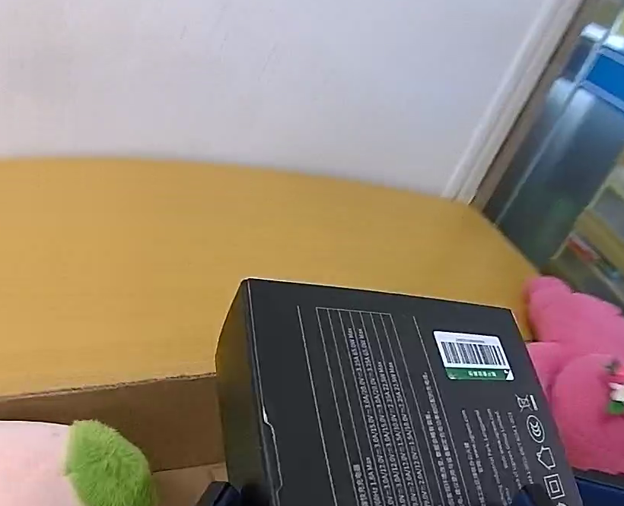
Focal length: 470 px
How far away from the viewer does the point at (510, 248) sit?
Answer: approx. 808 mm
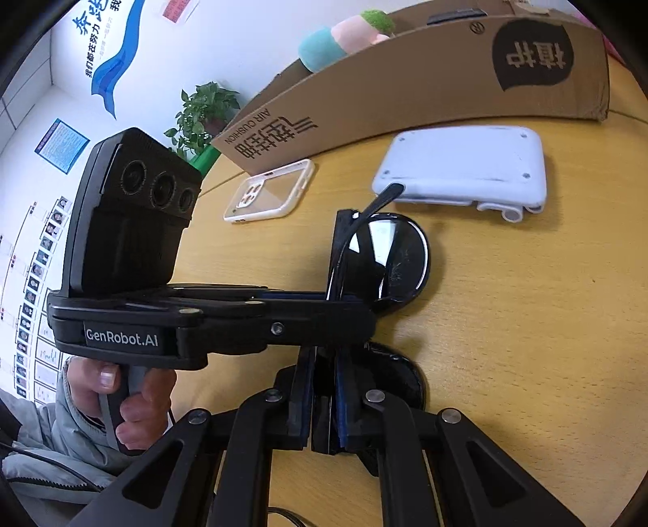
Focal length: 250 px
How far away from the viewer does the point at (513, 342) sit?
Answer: approx. 84 mm
